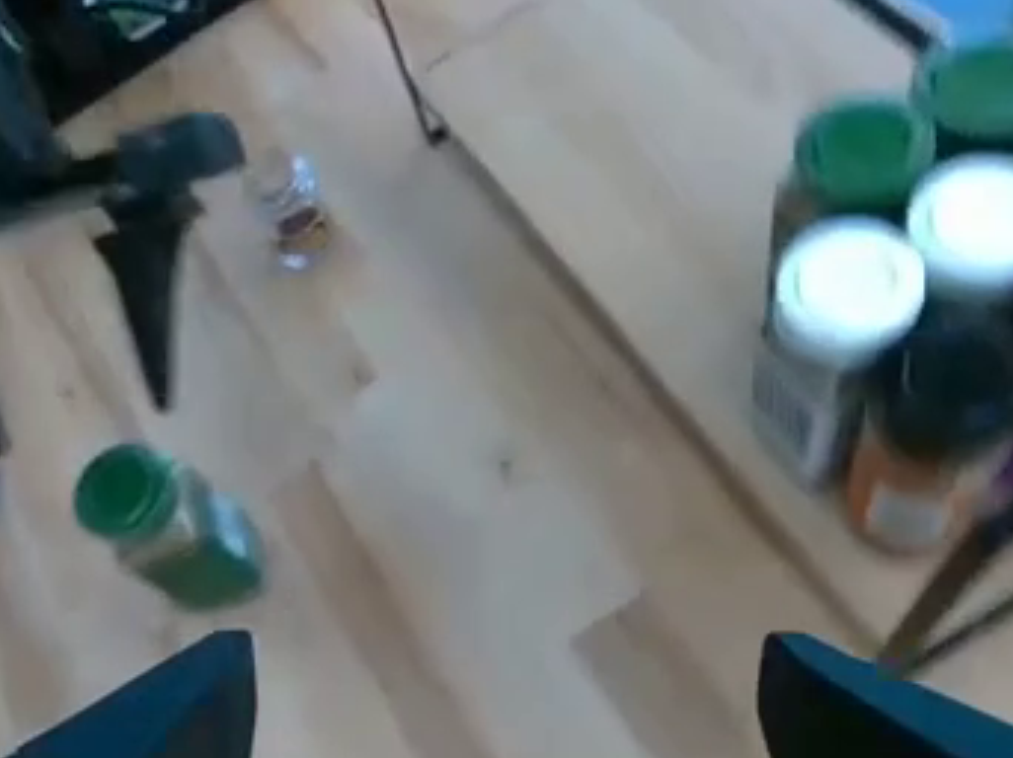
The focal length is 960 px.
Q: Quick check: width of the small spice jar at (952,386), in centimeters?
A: 4.4 cm
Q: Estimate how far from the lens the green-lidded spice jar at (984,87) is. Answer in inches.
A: 12.6 in
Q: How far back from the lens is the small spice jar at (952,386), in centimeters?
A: 28.7 cm
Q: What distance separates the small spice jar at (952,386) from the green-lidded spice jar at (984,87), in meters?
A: 0.115 m
